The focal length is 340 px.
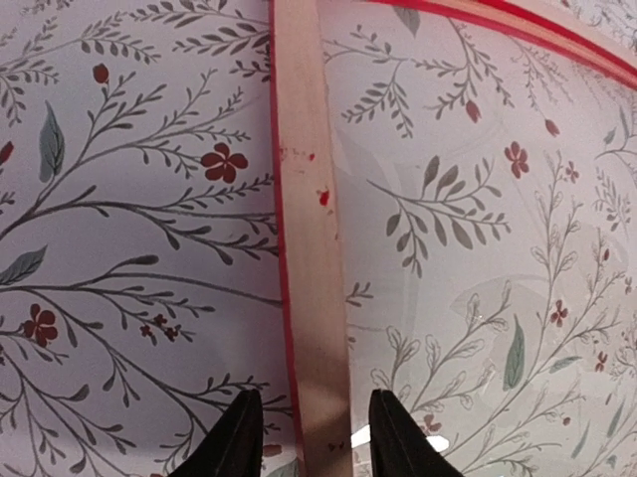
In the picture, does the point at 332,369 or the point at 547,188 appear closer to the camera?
the point at 332,369

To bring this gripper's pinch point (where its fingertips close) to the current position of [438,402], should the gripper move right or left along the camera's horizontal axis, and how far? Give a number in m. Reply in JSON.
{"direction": "right", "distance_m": 0.049}

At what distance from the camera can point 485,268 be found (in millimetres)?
127

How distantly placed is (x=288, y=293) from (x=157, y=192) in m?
0.055

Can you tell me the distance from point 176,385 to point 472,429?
0.402 feet

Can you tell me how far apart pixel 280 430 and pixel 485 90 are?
167 mm

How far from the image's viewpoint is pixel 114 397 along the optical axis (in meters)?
0.095

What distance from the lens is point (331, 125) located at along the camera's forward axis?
4.66 inches

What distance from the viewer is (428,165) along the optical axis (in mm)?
125

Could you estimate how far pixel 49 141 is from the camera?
97 millimetres

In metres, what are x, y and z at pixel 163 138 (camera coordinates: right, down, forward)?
(-0.052, -0.033, 0.106)

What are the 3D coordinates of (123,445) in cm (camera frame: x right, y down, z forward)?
(-7.0, 7.7, 9.3)

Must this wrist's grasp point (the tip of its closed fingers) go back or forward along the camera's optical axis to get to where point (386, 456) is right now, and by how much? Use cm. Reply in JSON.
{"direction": "back", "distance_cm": 2.1}

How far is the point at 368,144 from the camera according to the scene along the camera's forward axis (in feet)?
0.396

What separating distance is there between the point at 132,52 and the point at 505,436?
233 mm

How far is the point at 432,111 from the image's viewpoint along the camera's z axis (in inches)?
5.04

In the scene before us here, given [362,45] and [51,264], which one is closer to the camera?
[51,264]

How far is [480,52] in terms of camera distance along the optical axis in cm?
13.8

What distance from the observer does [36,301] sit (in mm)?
92

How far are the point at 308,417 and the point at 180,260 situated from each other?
6.6 cm

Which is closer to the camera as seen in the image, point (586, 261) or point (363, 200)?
point (363, 200)

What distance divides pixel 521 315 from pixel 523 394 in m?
0.040

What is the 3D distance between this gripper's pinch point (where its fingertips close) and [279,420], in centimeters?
2.3

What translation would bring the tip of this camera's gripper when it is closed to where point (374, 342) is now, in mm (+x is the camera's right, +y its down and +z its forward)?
(21, -13, 22)

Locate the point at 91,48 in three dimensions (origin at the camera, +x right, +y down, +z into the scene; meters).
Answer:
(-0.090, -0.075, 0.102)
